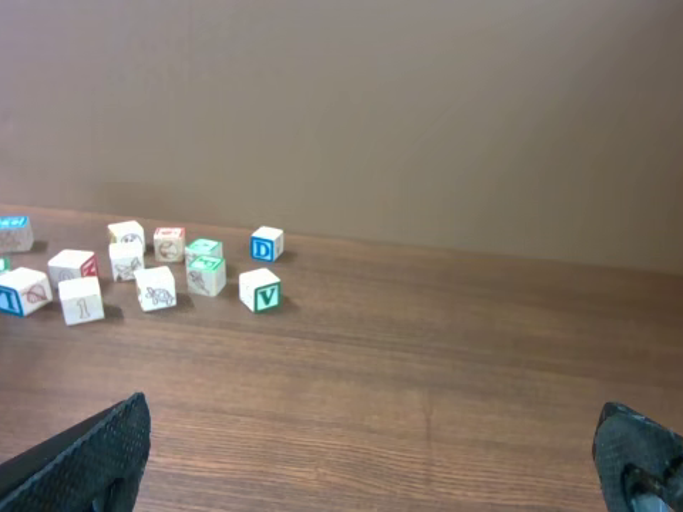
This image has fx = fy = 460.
sideways offset of the pale cube at (78, 290) from fingertips	Left by 0.257m
the green-printed cube at (208, 265) L/R of the jaws	Left
the green-printed cube at (208, 265) along-axis offset from fingertips	0.337m
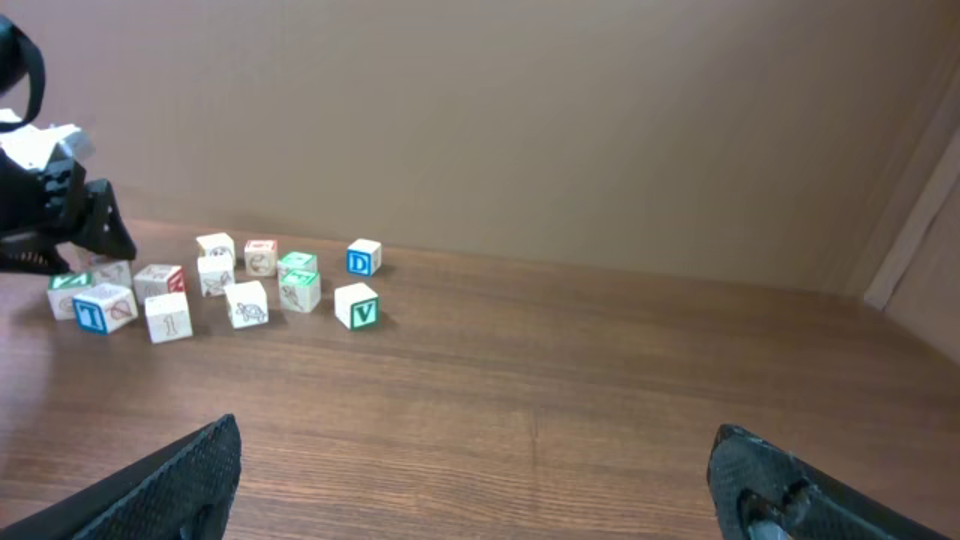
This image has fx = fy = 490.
sideways offset of the pale cube at (165, 308) from fingertips	Left by 0.256m
the green-printed cube at (302, 282) L/R of the jaws	Left
the green-printed cube at (302, 282) along-axis offset from fingertips	0.333m
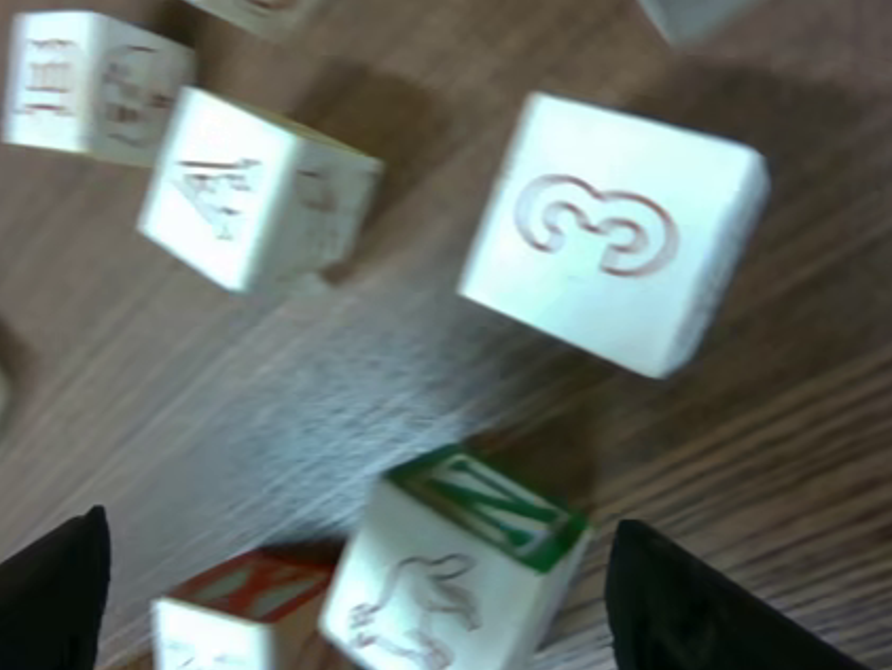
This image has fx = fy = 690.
sideways offset of the red-brown drawing at (621, 215) from fingertips	Right by 0.035m
the red-brown drawing at (621, 215) along-axis offset from fingertips	0.016m
